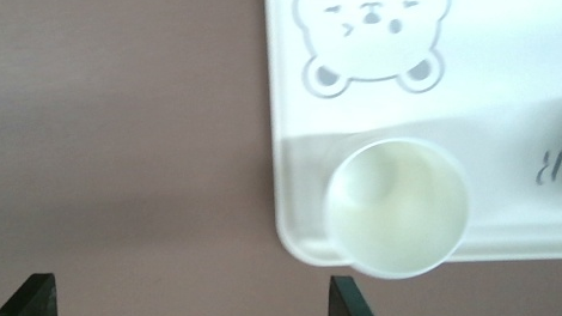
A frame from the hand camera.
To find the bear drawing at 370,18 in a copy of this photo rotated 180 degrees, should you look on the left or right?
left
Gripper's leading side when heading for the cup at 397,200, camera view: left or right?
right
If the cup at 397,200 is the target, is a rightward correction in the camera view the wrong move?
no
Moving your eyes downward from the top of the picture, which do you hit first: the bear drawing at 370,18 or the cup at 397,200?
the bear drawing
